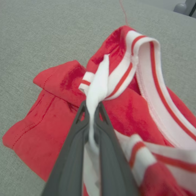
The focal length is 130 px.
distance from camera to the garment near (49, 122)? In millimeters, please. 173 mm
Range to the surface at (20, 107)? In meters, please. 0.198 m
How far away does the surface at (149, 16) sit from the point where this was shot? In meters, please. 0.276 m
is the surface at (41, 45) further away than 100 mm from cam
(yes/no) Yes
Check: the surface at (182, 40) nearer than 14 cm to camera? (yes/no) No
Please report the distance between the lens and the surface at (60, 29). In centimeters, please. 25.7 cm
